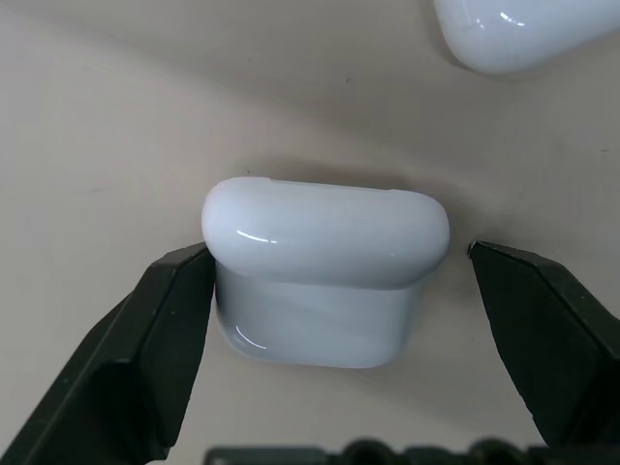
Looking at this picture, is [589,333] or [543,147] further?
[543,147]

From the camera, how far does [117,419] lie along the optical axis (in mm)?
62

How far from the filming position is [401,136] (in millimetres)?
90

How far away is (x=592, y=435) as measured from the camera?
6.3 centimetres

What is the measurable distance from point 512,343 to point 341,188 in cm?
4.8

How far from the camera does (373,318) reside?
3.48 inches

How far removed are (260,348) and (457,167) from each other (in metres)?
0.065

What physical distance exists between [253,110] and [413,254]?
50mm

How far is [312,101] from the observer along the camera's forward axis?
0.089 m

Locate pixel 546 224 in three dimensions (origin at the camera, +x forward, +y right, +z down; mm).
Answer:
(95, 60, -2)

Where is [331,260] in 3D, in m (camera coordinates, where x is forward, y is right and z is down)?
(0.077, 0.004, 0.005)

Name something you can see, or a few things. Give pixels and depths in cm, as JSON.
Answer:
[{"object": "white case", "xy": [325, 266], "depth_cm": 7.8}]

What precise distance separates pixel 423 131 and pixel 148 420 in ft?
0.267

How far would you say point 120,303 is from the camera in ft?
0.224

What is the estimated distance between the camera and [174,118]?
0.303 feet

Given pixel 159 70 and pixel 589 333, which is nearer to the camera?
pixel 589 333

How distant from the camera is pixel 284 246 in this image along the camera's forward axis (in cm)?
7.6
